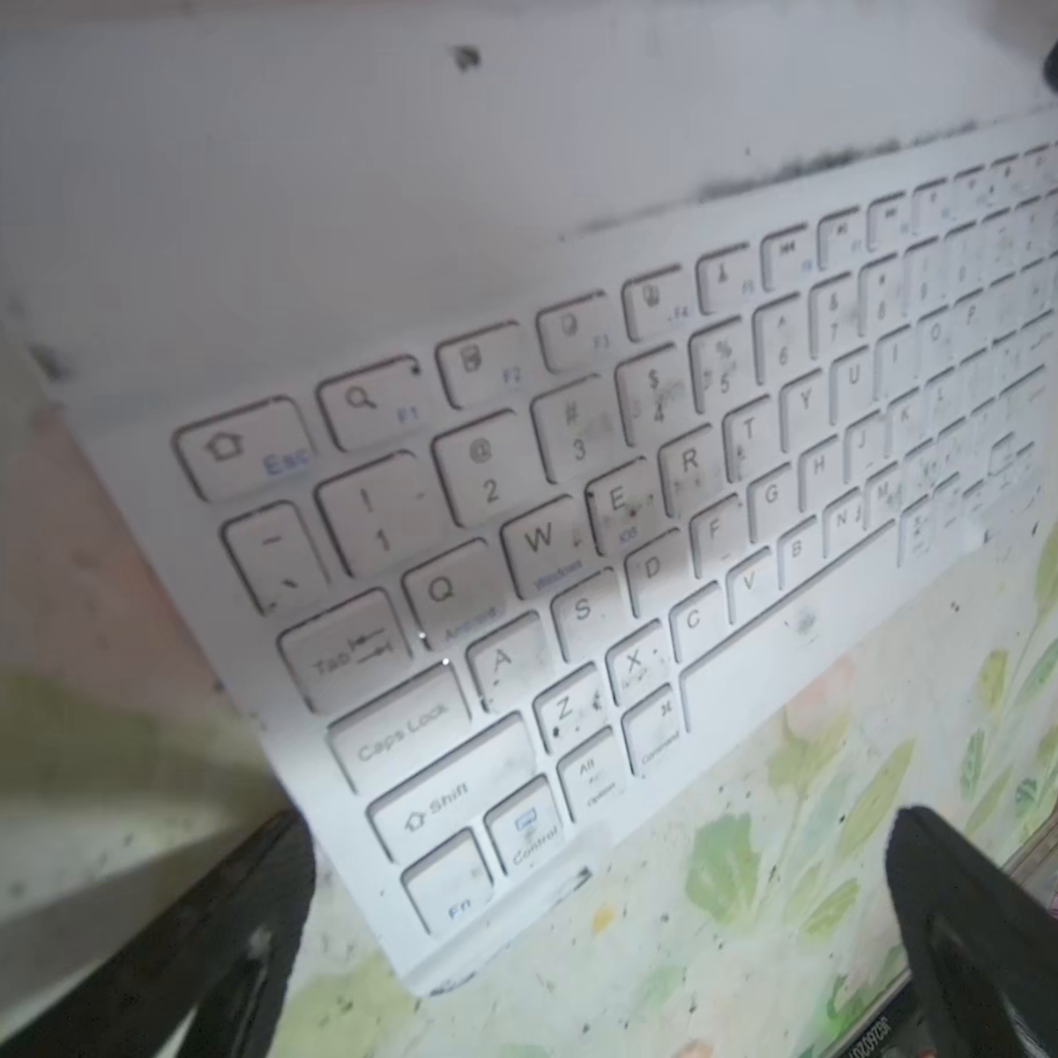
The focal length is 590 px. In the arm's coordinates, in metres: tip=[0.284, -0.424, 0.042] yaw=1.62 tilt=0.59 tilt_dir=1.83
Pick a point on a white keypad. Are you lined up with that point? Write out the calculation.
White keypad: pixel (605, 515)
Going straight down, the gripper lands at: (524, 728)
Gap right in the picture ≈ 0.019 m
Gap up in the picture ≈ 0.039 m
Picture right, in the arm's axes = (cos(yaw), sin(yaw)) = (cos(1.62), sin(1.62)) = (-0.049, 0.999)
Picture up, in the arm's axes = (-sin(yaw), cos(yaw)) = (-0.999, -0.049)
Move = gap right × picture right + gap up × picture up = 0.019 × (-0.049, 0.999) + 0.039 × (-0.999, -0.049) = (-0.040, 0.017) m
Goal = tip + move = (0.284, -0.424) + (-0.040, 0.017) = (0.244, -0.407) m
Length of the move = √((-0.040)² + 0.017²) = 0.043 m
Lined up (within 0.02 m)? 0.043 ≥ 0.02, so no
